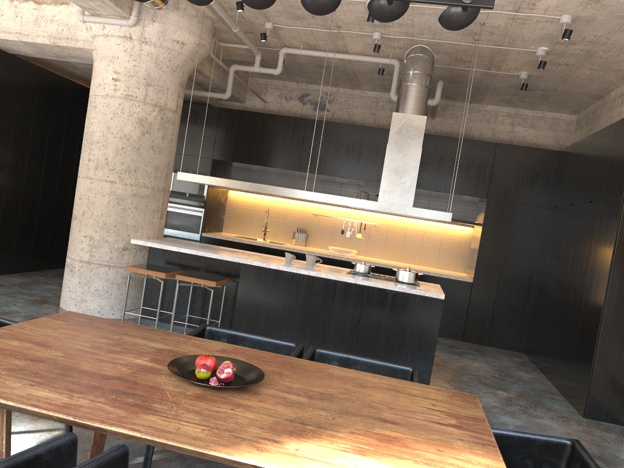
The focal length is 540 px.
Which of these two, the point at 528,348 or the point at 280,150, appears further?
the point at 280,150

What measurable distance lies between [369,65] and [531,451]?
635 cm

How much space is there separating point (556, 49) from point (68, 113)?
23.0ft

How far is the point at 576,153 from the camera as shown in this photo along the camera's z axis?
23.0 feet

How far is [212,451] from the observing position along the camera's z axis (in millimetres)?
1748

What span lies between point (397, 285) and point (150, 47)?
379 cm

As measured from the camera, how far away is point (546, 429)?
4779 millimetres

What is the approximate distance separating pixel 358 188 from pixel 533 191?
287cm

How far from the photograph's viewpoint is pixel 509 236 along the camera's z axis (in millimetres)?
8007

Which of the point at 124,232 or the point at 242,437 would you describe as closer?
the point at 242,437

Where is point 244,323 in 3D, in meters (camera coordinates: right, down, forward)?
(-0.73, 0.98, 5.89)

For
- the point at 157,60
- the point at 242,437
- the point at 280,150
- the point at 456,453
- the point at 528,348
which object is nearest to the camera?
the point at 242,437

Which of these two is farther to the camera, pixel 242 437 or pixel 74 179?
pixel 74 179

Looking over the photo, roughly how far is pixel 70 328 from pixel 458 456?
206cm

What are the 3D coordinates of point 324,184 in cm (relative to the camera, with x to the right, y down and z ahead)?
(22, -86, 952)

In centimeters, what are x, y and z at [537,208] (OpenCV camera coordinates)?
(332, -37, 794)

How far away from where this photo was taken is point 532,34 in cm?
572

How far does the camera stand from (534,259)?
795 centimetres

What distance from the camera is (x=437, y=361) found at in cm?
667

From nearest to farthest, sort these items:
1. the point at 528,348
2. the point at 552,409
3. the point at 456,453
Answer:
the point at 456,453 < the point at 552,409 < the point at 528,348

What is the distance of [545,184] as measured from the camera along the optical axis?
791cm

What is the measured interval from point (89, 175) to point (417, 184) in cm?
464

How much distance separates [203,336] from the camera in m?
3.50
